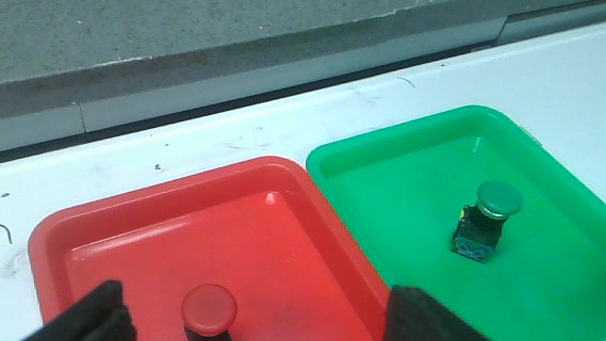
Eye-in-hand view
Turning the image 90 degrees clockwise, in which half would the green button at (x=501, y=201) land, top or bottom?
bottom
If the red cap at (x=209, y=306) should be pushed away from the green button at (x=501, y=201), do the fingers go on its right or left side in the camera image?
right
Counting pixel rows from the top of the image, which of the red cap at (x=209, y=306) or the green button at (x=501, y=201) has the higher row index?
the red cap
